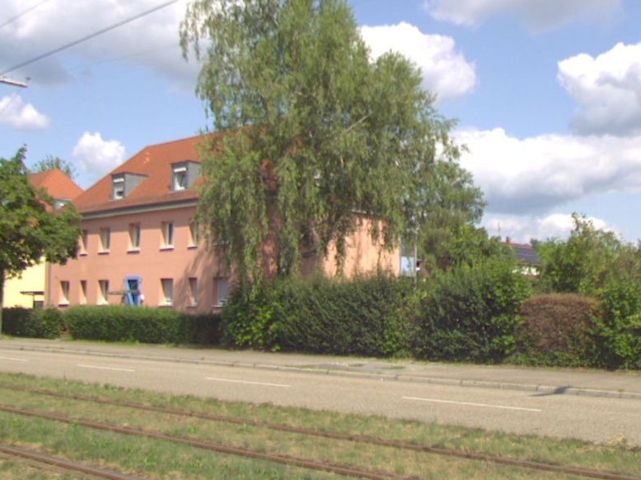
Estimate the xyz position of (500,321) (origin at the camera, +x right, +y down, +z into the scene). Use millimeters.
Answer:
(5101, 2247, 22830)

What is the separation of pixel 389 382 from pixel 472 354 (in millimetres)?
2973

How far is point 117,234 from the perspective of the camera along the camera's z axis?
150ft

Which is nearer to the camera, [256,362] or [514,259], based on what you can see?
[514,259]

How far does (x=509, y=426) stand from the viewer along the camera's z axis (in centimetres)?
1244

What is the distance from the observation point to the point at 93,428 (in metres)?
11.6

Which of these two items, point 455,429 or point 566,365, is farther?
point 566,365

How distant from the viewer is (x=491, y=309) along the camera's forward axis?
2305 centimetres

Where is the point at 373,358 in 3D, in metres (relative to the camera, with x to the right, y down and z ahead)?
(1.72, 3.65, 26.07)

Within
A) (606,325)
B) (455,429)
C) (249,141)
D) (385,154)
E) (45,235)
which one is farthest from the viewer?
(45,235)

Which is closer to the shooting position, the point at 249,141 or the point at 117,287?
the point at 249,141

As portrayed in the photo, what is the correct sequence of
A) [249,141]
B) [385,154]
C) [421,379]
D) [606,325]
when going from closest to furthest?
[606,325], [421,379], [249,141], [385,154]

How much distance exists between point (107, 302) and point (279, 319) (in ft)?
65.8

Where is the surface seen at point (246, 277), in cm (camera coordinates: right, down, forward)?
(-268, 133, 3050)

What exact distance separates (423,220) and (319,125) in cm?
769

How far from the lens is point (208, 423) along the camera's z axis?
1187 cm

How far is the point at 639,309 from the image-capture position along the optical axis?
2039 cm

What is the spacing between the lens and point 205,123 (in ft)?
104

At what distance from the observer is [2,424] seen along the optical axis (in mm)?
12375

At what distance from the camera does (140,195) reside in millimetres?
47573

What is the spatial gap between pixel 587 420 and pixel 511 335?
9.20 m

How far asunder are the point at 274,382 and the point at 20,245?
21.8 m

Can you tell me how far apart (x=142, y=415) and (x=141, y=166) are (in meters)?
40.8
